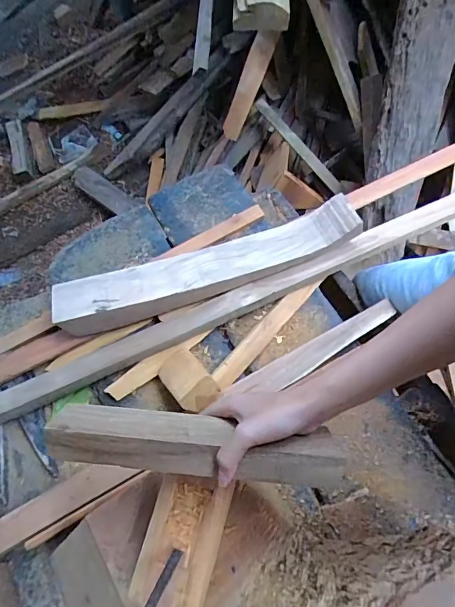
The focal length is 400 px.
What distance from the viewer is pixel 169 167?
146.5 cm

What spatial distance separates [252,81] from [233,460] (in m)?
1.144

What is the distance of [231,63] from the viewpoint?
128.3 centimetres

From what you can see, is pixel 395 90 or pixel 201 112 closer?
pixel 395 90

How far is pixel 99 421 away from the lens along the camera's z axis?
15.27 inches

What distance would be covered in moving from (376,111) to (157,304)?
88.4 cm

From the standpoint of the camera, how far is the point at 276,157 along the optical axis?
4.493 ft

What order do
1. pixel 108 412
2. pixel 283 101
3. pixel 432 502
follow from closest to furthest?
1. pixel 108 412
2. pixel 432 502
3. pixel 283 101

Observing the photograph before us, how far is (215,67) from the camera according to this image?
4.238 feet

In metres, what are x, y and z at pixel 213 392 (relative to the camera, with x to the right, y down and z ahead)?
(-0.021, 0.133, 0.600)

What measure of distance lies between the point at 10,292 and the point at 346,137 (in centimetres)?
125.5

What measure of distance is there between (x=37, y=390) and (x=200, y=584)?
1.301 feet

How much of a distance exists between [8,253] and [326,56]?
1.234m

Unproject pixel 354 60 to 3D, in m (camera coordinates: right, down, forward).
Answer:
(0.346, -0.660, 1.099)

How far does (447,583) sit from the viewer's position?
40.7 cm

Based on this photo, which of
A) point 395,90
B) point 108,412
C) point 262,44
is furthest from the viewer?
point 262,44

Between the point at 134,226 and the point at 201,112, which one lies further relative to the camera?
the point at 201,112

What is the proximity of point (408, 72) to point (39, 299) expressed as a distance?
970 millimetres

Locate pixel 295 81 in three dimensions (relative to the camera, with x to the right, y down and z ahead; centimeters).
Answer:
(20.7, -67.4, 122.7)

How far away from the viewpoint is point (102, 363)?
652 millimetres

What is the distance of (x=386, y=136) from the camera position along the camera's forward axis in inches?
41.88

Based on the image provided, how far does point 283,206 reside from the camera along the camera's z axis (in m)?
0.808
